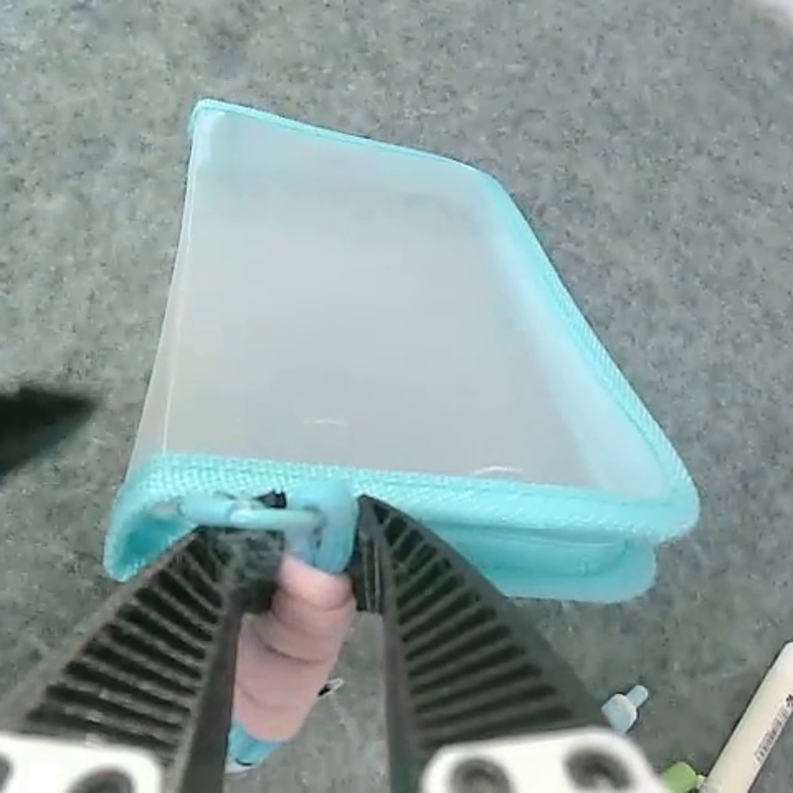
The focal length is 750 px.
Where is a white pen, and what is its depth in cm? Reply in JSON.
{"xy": [764, 711], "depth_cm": 27.0}
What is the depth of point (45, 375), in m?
0.29
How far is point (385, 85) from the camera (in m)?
0.34
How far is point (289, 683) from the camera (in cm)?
12.7
